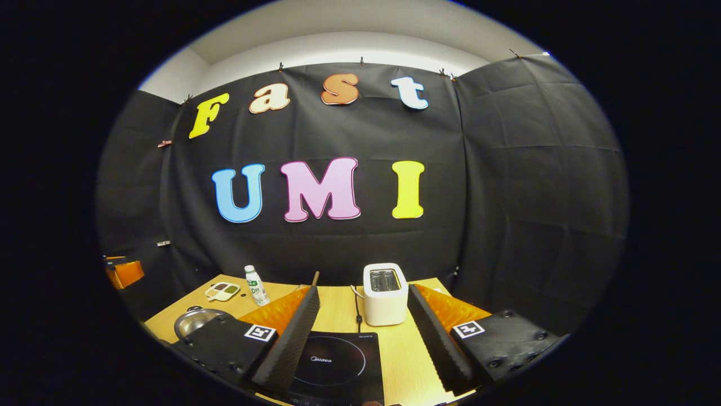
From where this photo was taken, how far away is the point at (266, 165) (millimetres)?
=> Maybe 781 mm.
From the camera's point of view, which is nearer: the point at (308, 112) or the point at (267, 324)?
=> That's the point at (267, 324).
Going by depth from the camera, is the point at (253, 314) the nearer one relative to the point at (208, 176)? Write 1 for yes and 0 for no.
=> 1
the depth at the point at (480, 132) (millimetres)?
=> It's about 772 mm away.
